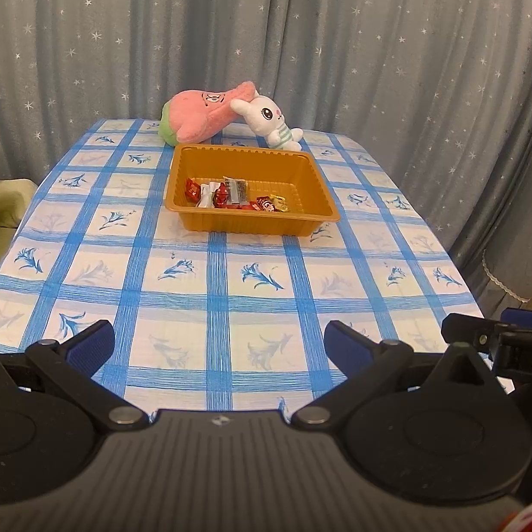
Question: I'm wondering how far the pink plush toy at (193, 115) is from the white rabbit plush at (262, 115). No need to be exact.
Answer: About 15cm.

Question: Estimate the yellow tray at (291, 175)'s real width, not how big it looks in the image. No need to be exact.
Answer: About 27cm.

